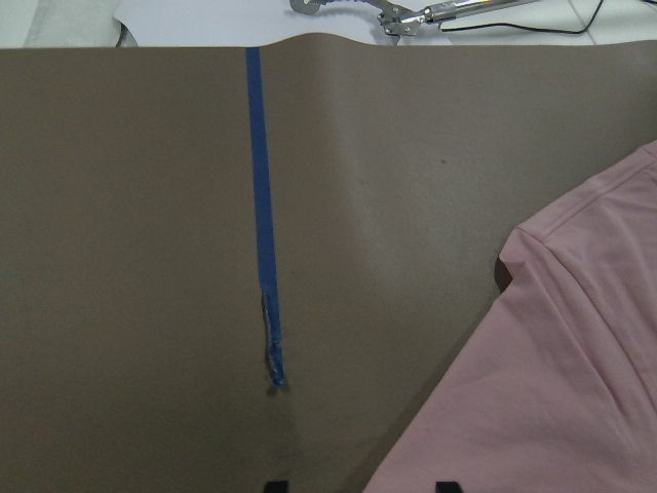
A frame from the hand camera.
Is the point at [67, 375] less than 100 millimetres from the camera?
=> nope
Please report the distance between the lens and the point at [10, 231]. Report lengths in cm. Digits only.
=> 26.4
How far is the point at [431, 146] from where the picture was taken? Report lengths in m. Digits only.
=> 0.323
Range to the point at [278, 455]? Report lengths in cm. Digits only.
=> 21.9
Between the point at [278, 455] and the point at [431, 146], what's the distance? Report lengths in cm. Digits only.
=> 21.5
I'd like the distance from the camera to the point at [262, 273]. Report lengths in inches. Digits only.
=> 10.4
